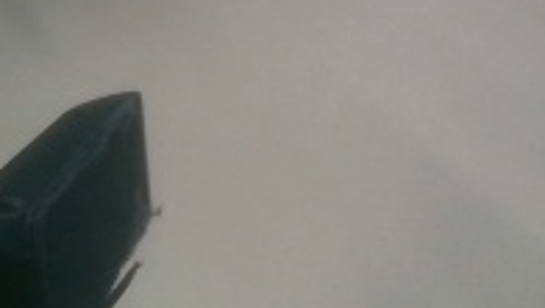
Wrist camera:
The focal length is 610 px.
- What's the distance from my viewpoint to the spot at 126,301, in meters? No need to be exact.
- 0.23m from the camera.
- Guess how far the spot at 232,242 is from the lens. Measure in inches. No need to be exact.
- Depth: 9in.
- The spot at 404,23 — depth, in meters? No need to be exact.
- About 0.25m from the camera.
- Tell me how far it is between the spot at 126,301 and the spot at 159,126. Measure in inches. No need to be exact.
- Best guess: 3in.
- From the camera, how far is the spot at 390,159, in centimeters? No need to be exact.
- Depth: 22cm.
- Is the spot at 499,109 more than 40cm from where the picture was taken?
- no
